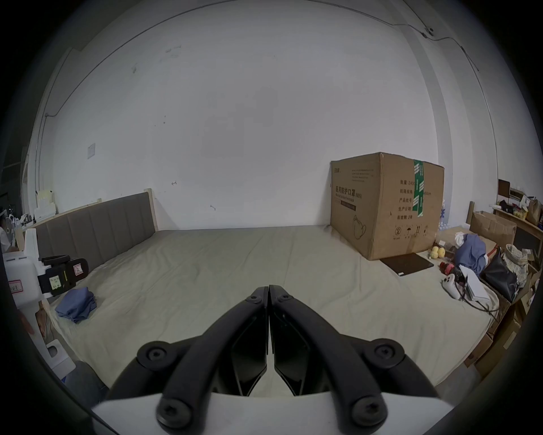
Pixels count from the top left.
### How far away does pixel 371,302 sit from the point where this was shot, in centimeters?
40.6 centimeters

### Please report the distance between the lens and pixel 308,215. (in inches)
48.4 inches

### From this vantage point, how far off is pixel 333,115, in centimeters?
101.8 centimeters

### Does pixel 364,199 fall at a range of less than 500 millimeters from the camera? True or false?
false

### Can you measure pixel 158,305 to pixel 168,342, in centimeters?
17.3 centimeters

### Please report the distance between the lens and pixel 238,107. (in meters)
1.014 meters

